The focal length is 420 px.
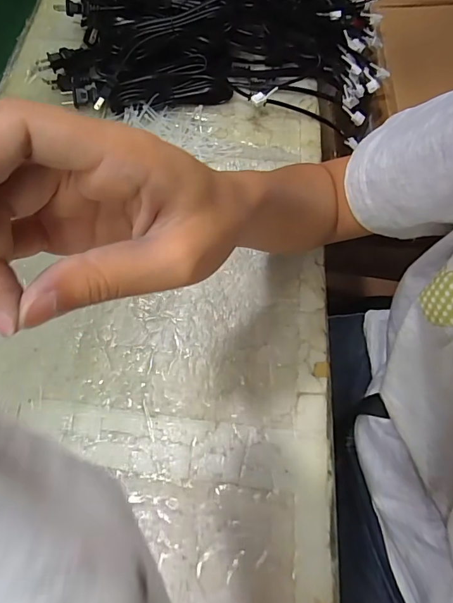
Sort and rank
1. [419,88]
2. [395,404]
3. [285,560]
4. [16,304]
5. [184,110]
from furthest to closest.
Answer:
1. [419,88]
2. [184,110]
3. [395,404]
4. [285,560]
5. [16,304]

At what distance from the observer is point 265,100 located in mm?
473

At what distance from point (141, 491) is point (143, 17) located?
496 mm

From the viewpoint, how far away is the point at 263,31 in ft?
1.60

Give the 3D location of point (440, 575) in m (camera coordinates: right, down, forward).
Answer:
(0.181, 0.226, 0.454)

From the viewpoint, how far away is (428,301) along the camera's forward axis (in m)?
0.34

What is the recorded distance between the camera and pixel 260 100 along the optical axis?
0.47 metres

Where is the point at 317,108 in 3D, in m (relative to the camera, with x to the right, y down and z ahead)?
(0.114, -0.249, 0.508)

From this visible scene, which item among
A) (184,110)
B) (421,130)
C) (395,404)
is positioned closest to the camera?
(421,130)

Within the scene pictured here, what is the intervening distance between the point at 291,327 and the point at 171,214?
283 mm

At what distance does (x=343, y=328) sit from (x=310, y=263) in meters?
0.23

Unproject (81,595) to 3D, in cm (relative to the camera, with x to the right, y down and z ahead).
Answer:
(-2.8, 5.3, 9.1)

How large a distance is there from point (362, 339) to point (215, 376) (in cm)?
27.4

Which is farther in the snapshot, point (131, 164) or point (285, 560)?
point (285, 560)

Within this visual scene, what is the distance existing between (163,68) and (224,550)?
0.49 metres

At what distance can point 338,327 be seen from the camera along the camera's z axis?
0.65 m

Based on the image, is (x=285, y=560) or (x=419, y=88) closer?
(x=285, y=560)

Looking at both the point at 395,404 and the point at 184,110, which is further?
the point at 184,110

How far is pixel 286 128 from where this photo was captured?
19.38 inches

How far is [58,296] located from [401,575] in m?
0.51

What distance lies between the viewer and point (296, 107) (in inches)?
19.34

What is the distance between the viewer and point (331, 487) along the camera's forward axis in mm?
390

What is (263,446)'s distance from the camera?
0.39 metres
